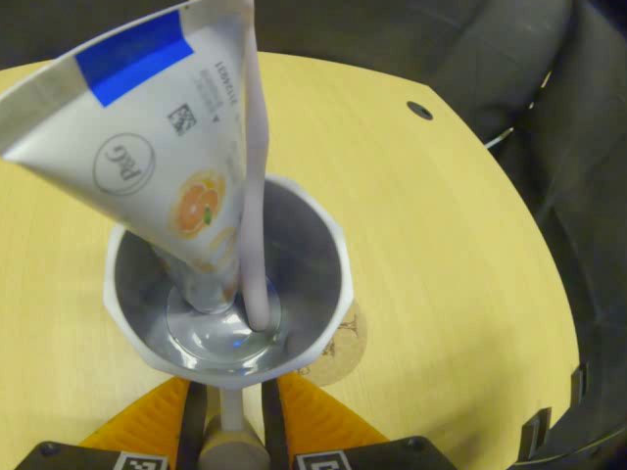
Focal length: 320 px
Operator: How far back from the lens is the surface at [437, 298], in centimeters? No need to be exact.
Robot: Approximately 31 centimeters.
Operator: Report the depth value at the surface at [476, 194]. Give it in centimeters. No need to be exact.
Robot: Close to 46 centimeters.
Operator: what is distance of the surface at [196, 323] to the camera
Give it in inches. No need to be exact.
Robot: Estimated at 5 inches.
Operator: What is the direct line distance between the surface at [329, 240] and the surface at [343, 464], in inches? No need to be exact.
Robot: Close to 3 inches.
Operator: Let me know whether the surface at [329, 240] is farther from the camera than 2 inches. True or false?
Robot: true
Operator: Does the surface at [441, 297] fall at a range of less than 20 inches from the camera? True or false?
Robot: true
